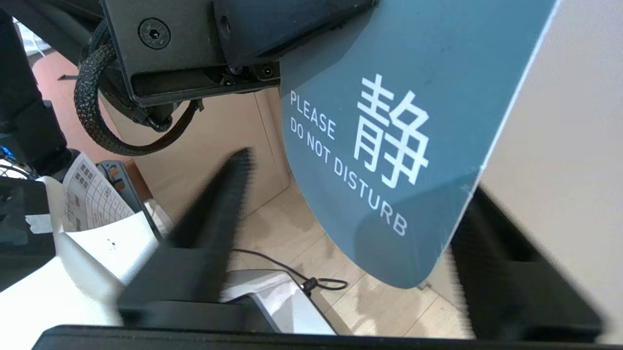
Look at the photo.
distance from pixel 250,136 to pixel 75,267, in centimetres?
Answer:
Approx. 85.1cm.
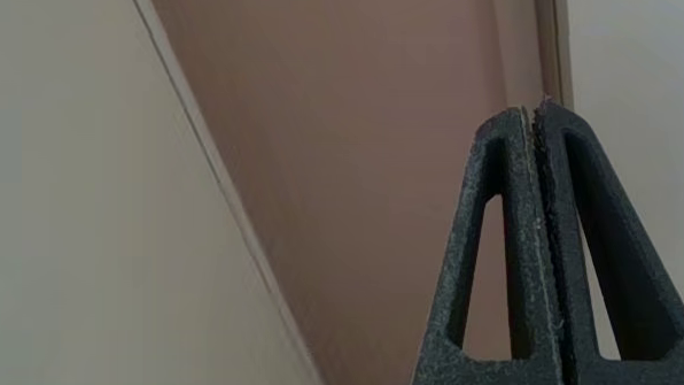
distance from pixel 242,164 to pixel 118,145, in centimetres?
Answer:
Approx. 26.1cm.
